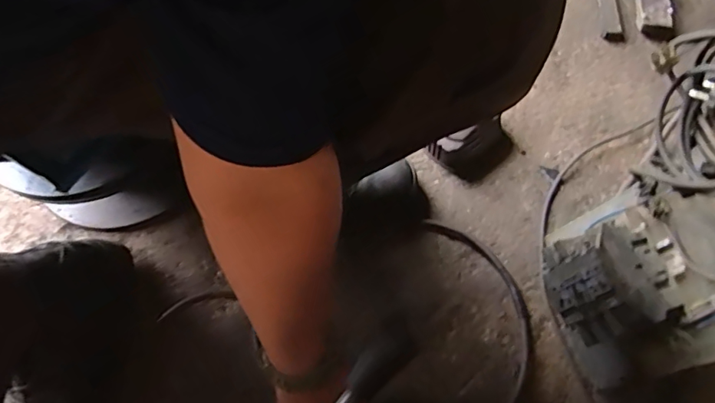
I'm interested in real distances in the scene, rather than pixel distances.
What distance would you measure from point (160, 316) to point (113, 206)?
175mm

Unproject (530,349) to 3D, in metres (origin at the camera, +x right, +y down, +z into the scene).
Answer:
(0.212, 0.181, 0.609)

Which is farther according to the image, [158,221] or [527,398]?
[158,221]

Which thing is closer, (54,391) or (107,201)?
(54,391)

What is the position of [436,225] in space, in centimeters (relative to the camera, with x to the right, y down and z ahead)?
(10.5, 3.1, 66.3)

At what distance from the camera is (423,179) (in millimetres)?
696

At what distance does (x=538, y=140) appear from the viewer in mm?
708

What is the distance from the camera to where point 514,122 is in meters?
0.717

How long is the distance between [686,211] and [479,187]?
0.864ft

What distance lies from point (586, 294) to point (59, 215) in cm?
66.5

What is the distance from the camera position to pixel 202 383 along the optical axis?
0.619m

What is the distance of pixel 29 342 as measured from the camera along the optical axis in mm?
521

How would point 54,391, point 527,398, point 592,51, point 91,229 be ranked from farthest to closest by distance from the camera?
point 592,51 > point 91,229 > point 527,398 > point 54,391

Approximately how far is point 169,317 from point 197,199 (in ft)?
1.182

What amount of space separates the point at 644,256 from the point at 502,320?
0.187 m

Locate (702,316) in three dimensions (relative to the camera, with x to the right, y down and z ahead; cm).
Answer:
(34.0, 11.3, 48.0)

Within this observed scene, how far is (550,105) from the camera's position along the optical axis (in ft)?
2.340

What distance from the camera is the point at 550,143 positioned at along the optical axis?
0.702m

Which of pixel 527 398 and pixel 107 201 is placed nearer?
pixel 527 398

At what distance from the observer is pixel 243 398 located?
0.627 meters

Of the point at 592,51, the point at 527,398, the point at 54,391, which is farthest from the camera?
the point at 592,51

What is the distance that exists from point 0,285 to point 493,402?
534 millimetres

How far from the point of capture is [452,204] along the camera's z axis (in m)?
0.677
